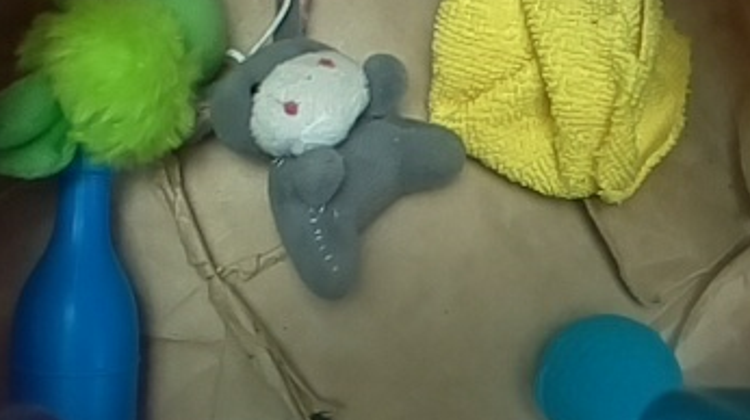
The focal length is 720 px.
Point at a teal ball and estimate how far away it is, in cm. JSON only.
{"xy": [605, 377], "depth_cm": 19.1}
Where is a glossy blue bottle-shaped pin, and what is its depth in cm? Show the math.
Position in the image: (79, 332)
Opposite edges: (11, 364), (141, 364)
Apparent size = 141 - 11 = 130 px
Real size ≈ 3.2 cm
Depth = focal length · real size / apparent size = 720 · 3.2 / 130 = 17.7 cm
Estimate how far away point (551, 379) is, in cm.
19.9
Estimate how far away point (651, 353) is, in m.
0.194
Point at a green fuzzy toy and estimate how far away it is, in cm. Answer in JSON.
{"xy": [113, 74], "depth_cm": 15.9}
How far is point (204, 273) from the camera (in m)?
0.206
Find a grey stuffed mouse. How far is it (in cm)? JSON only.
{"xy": [315, 139], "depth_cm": 17.5}
